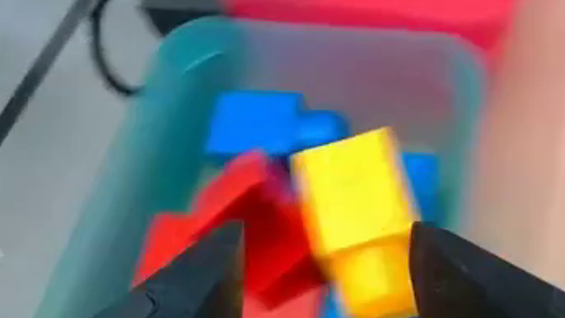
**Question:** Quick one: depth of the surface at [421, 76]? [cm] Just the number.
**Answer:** 20.3

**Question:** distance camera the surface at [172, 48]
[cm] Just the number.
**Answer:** 21.7

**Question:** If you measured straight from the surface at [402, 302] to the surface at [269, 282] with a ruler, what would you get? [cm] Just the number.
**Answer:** 4.7

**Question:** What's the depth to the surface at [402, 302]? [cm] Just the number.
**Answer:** 15.5

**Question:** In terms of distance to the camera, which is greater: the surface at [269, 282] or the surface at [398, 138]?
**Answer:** surface at [398, 138]

